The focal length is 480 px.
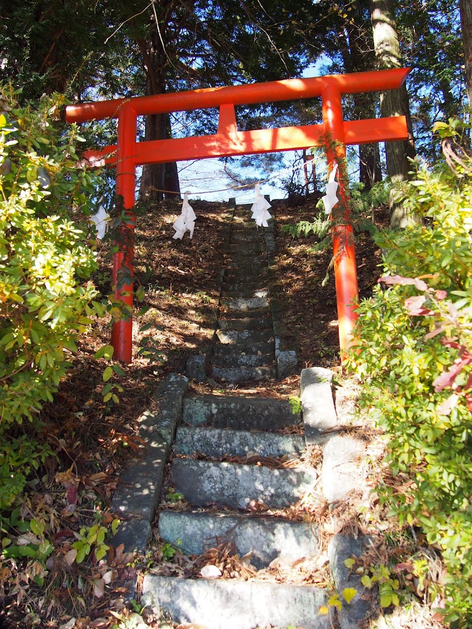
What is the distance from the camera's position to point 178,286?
23.4ft

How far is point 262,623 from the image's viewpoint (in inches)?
103

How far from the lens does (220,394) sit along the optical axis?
4.60 m

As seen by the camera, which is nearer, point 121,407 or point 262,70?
point 121,407

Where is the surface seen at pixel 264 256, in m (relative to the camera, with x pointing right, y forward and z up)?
(0.51, 8.50, 1.04)

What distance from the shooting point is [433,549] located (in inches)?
101

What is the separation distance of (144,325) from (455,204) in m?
4.01

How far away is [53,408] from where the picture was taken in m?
3.40

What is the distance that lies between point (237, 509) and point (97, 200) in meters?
3.02

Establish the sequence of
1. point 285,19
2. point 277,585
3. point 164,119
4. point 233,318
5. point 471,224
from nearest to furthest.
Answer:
point 471,224 < point 277,585 < point 233,318 < point 285,19 < point 164,119

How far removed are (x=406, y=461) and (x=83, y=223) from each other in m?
2.43

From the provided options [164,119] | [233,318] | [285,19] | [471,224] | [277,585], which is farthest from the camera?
[164,119]

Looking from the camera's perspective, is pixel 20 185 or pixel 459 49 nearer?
pixel 20 185

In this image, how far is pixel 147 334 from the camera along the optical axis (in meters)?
5.45

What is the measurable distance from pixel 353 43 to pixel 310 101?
121 centimetres

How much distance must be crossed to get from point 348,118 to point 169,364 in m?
5.89

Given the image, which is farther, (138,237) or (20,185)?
(138,237)

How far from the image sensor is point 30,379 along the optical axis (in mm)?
2580

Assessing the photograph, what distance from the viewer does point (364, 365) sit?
287 centimetres

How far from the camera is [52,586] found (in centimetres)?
268

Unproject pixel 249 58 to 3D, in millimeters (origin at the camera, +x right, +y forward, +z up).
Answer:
(225, 7730, 4160)

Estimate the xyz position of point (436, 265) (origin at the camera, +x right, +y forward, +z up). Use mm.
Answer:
(980, 2320, 239)

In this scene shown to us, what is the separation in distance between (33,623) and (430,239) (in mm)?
2887
